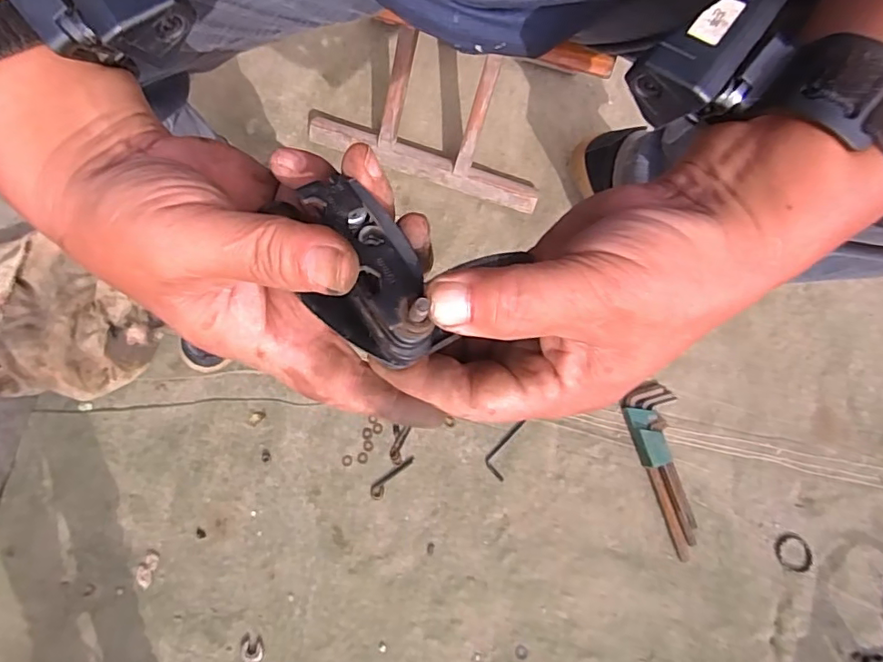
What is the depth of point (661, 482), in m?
0.577
